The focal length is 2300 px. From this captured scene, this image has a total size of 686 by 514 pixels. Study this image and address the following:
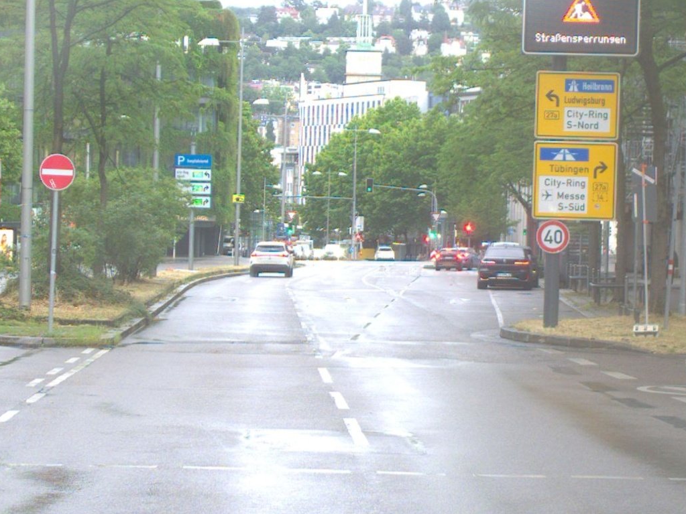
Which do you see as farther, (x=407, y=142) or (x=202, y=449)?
(x=407, y=142)

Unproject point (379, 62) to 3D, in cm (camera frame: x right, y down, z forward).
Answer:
(67, -353, 4208)

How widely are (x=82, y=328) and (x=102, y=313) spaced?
361 cm

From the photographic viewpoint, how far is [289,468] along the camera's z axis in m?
17.0

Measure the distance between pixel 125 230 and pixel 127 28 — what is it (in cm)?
555

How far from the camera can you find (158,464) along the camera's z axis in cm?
1680

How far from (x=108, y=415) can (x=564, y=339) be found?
1879cm

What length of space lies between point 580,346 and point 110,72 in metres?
24.1

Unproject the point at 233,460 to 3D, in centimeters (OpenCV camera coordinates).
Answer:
(-83, 153, 1732)

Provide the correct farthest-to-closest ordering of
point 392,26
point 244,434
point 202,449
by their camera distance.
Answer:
point 392,26 → point 244,434 → point 202,449

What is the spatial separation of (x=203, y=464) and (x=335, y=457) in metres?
1.32

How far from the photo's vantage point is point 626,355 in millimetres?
35990

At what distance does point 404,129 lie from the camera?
4215 cm

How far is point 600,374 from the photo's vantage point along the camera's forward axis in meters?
31.2

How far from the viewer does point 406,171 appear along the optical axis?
4212cm

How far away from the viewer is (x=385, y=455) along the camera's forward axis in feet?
60.2

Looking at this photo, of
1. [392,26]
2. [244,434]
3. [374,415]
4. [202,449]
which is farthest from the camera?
[392,26]

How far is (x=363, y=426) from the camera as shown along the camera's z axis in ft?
69.1

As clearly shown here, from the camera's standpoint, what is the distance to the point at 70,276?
48547mm

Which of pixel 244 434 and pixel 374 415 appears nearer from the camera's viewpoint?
pixel 244 434

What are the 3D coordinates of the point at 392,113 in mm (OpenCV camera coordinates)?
(913, -2620, 42358)

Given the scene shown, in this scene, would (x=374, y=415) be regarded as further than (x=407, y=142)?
No

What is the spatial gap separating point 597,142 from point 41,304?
10.6m
